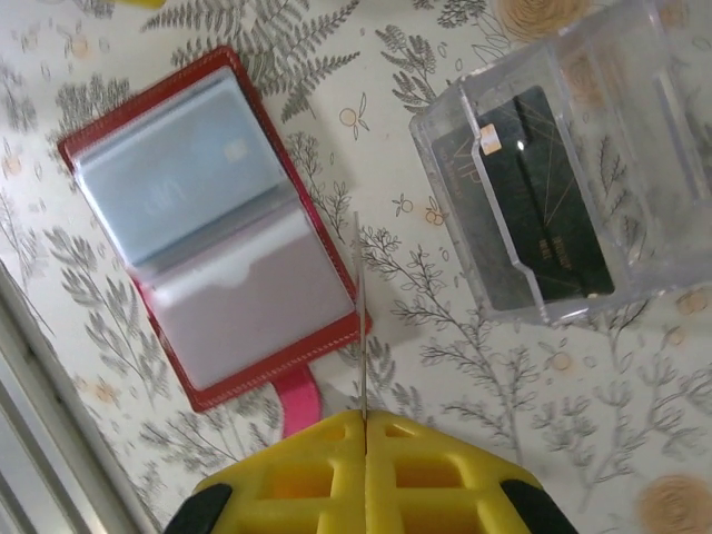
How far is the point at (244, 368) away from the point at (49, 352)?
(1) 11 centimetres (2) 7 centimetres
(1) 11 centimetres
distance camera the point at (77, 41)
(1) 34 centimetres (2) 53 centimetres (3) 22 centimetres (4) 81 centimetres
(3) 22 centimetres
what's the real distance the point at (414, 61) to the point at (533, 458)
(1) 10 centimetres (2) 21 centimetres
(2) 21 centimetres
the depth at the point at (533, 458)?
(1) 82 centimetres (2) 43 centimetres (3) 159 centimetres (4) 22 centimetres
(4) 22 centimetres
